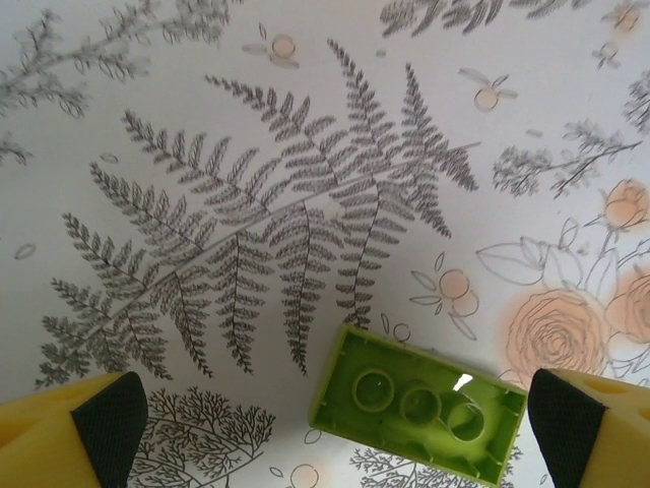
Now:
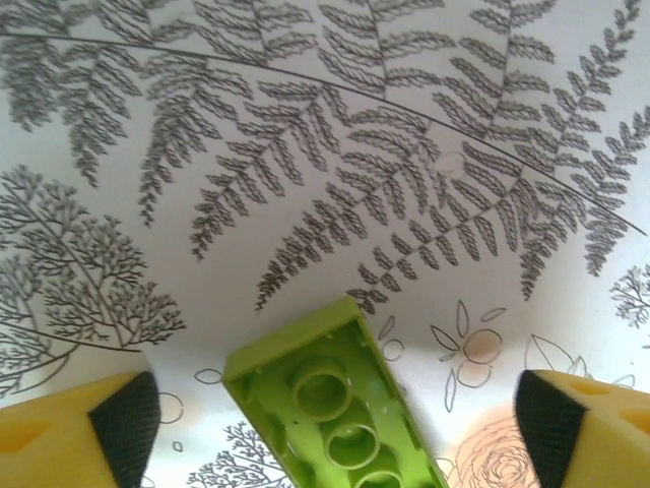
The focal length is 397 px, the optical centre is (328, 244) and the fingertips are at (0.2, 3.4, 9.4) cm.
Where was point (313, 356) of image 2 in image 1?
[350, 373]
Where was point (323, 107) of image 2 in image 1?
[245, 244]
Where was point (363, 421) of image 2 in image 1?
[412, 386]
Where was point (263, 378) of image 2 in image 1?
[334, 408]
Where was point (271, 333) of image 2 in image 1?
[319, 378]
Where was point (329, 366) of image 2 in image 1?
[362, 370]
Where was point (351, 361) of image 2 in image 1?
[372, 357]
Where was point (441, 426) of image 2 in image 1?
[479, 353]
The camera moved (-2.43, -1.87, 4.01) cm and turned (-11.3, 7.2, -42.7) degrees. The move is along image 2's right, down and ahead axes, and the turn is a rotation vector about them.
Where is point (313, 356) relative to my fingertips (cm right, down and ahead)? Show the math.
Match in image 1: (350, 373)
Lens distortion: small
Corrected for the turn = (350, 373) rotated by (11.3, -7.2, 42.7) degrees = (241, 262)
Shift in y = 262 - 356 = -94 px
Pixels from centre = 262 - 244 = 18 px
Depth = (focal length * move down - pixels from centre * move ahead) / shift = (397 * (-1.87) - 18 * 4.01) / (-94) = (-742.39 - 72.18) / (-94) = -814.57 / (-94) = 8.7 cm
Right of the camera = (x - centre x) * depth / focal length = (313 - 328) * 8.7 / 397 = -0.3 cm
Down from the camera = (y - centre y) * depth / focal length = (356 - 244) * 8.7 / 397 = 2.5 cm
From the fingertips = (right, down, depth) - fingertips = (-0.3, 2.5, 8.7) - (0.2, 3.4, 9.4) = (-0.5, -0.9, -0.7) cm
Between the fingers? maybe
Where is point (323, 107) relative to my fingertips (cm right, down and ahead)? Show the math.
Match in image 1: (245, 244)
Lens distortion: small
Corrected for the turn = (245, 244) rotated by (11.3, -7.2, 42.7) degrees = (245, 91)
Shift in x = 245 - 323 = -78 px
Pixels from centre = 245 - 328 = -83 px
Depth = (focal length * move right - pixels from centre * move ahead) / shift = (397 * (-2.43) - (-83) * 4.01) / (-78) = (-964.71 - (-332.83)) / (-78) = -631.88 / (-78) = 8.1 cm
Right of the camera = (x - centre x) * depth / focal length = (323 - 328) * 8.1 / 397 = -0.1 cm
Down from the camera = (y - centre y) * depth / focal length = (107 - 244) * 8.1 / 397 = -2.8 cm
From the fingertips = (right, down, depth) - fingertips = (-0.1, -2.8, 8.1) - (0.2, 3.4, 9.4) = (-0.3, -6.2, -1.3) cm
Between the fingers? no
